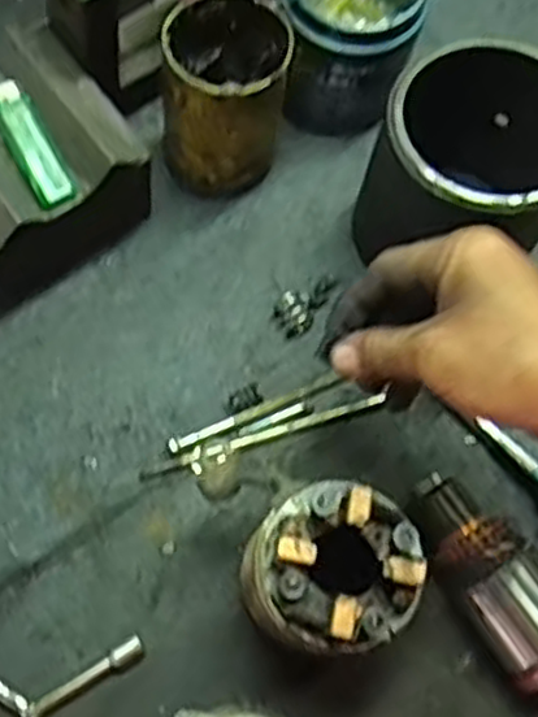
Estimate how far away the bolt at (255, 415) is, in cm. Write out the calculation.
Edge pixels: (167, 450), (341, 377)
Actual span ≈ 11.6 cm
Apparent span = √((341 - 167)² + (450 - 377)²) = 189 px
Focal length ≈ 880 px
Distance = focal length · actual span / apparent span = 880 · 11.6 / 189 = 54.0 cm
